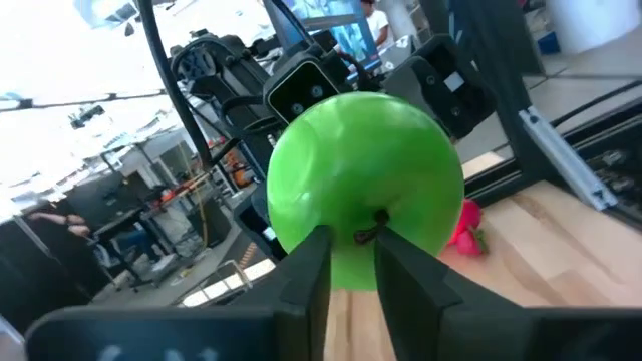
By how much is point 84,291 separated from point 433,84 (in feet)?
16.166

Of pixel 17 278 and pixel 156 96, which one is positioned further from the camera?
pixel 156 96

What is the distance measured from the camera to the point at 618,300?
0.263 m

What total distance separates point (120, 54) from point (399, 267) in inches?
193.00

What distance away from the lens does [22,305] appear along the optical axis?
3.504 m

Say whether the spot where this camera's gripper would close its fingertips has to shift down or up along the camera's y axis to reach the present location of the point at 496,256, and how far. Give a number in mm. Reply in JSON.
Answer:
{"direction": "down", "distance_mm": 65}

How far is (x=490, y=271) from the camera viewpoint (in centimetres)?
36.2

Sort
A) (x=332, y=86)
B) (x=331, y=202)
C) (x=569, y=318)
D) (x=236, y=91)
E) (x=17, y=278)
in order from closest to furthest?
(x=569, y=318)
(x=331, y=202)
(x=332, y=86)
(x=236, y=91)
(x=17, y=278)

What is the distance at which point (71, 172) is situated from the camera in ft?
13.219

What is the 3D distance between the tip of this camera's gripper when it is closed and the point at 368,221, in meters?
0.008

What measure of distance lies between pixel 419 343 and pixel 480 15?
44.2 cm

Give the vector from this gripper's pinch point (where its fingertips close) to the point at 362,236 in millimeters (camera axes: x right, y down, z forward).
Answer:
(3, -2, -2)

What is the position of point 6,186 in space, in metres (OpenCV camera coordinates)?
(-3.648, 0.021, 3.698)

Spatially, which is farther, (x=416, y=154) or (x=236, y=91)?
(x=236, y=91)

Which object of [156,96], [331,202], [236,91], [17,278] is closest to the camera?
[331,202]

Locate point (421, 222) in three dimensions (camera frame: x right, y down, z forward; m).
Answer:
(0.034, 0.013, 0.112)

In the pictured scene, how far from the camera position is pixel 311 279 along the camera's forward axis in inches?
2.73

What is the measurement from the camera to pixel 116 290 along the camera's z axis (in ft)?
13.892

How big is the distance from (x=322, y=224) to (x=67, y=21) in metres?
4.812

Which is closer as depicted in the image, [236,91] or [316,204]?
[316,204]

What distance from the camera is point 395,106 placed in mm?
110

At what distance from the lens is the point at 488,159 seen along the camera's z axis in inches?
22.92

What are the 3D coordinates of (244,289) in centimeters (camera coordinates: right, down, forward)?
(-15.1, 19.9, 61.3)

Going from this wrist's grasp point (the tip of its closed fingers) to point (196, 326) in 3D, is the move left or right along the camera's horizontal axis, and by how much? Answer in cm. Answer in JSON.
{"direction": "left", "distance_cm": 2.4}

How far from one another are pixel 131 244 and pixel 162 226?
1.370ft

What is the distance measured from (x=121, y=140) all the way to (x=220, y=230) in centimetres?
176.6

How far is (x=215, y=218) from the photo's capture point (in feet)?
14.950
